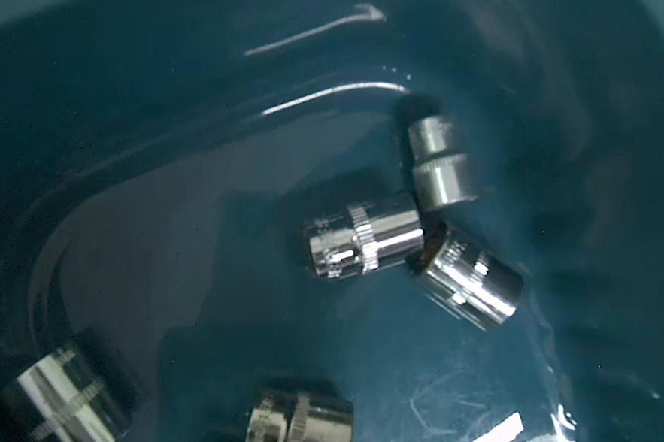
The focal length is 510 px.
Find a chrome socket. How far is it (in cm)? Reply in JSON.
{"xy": [462, 275], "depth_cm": 13.3}
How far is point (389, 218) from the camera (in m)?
0.13
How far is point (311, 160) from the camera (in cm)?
14.1
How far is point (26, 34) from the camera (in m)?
0.07
